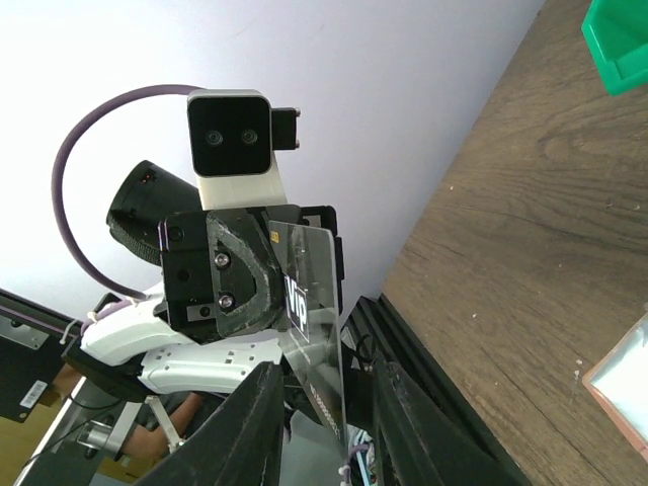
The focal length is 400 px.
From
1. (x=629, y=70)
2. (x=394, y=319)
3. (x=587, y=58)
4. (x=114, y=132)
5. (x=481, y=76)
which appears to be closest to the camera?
(x=629, y=70)

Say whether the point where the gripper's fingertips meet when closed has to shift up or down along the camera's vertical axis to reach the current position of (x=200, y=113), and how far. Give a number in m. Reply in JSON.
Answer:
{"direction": "up", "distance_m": 0.098}

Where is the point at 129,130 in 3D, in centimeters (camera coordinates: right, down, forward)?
(-32.0, -18.7, 65.0)

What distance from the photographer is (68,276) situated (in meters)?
0.703

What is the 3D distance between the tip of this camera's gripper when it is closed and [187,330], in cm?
15.0

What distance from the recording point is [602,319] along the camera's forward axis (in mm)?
288

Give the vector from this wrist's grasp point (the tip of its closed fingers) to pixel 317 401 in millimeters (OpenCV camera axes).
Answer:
(-3, 13, 23)

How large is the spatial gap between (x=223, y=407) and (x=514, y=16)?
0.843 metres

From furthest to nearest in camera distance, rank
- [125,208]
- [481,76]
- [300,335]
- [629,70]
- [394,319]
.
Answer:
[481,76], [394,319], [629,70], [125,208], [300,335]

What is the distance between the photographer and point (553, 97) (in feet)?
1.579

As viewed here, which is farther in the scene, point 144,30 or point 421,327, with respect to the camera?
point 144,30

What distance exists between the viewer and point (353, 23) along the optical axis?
669 millimetres

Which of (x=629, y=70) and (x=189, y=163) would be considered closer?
(x=629, y=70)

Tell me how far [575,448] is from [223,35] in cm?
69.7

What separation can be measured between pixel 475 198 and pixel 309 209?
14.85 inches

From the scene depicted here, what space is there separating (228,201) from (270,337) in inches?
11.38

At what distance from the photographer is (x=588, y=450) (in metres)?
0.255

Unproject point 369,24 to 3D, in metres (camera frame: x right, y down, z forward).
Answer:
(0.081, -0.374, 0.672)

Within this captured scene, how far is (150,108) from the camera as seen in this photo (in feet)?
2.118

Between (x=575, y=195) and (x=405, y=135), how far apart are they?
1.280 ft

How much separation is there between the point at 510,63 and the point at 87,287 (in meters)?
0.825

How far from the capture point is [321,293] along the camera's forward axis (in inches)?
4.18

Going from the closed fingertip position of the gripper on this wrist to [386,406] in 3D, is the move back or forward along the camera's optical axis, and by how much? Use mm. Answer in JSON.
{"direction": "back", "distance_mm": 18}

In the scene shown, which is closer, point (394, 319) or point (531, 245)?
point (531, 245)

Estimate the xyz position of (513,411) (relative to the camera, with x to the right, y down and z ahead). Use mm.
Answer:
(158, 139, 322)

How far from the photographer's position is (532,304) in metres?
0.359

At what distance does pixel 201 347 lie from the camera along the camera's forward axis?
486 millimetres
